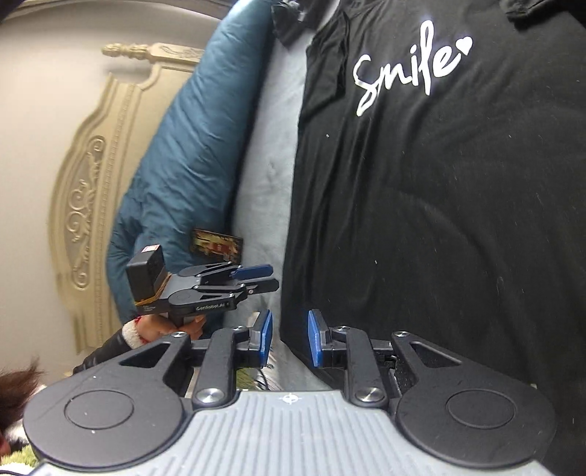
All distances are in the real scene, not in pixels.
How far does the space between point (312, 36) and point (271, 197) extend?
357mm

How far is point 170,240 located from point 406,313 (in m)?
0.692

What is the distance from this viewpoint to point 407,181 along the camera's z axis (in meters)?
0.226

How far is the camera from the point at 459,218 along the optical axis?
177 millimetres

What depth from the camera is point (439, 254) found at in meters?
0.194

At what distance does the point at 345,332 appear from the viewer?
0.312 ft

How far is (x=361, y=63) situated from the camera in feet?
0.922

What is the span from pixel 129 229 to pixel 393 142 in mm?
992

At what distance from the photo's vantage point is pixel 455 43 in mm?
159

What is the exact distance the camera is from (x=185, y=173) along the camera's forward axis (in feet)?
2.341

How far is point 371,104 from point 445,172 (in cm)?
13.3

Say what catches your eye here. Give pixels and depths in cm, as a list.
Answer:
- cream carved headboard [95, 164]: 98.3 cm
- teal duvet [175, 146]: 73.5 cm
- small dark card [217, 243]: 72.7 cm

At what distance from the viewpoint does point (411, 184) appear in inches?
8.74

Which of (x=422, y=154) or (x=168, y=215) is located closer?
(x=422, y=154)

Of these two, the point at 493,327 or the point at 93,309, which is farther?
the point at 93,309

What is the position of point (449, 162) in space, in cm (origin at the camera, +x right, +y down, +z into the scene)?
(12.8, -7.0, 18.4)

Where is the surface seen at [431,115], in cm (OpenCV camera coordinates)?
(12.5, -11.8, 19.6)

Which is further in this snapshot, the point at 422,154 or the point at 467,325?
the point at 422,154
